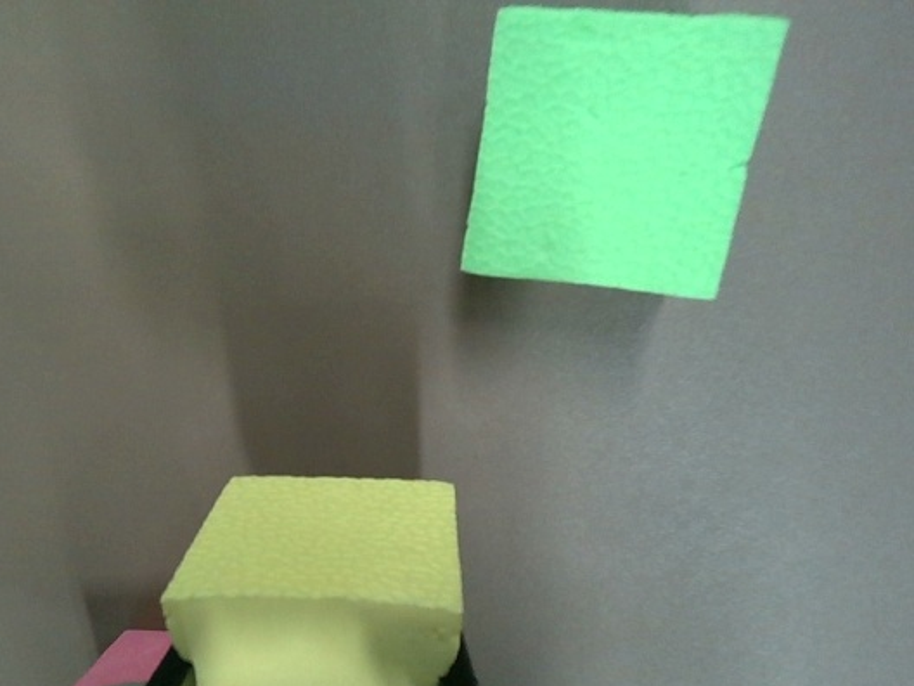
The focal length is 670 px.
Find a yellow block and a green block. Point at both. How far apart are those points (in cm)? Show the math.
Yellow block: at (312, 601), depth ~ 12.7 cm
Green block: at (624, 116), depth ~ 14.8 cm
Offset in the image plane ~ 12.2 cm
Depth offset = 14.8 - 12.7 = 2.1 cm
Distance = sqrt(offset in the image plane**2 + depth offset**2) = sqrt(12.2**2 + 2.1**2) = 12.4 cm
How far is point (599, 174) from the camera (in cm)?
15.3
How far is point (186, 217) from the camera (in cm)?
23.9
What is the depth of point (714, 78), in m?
0.143
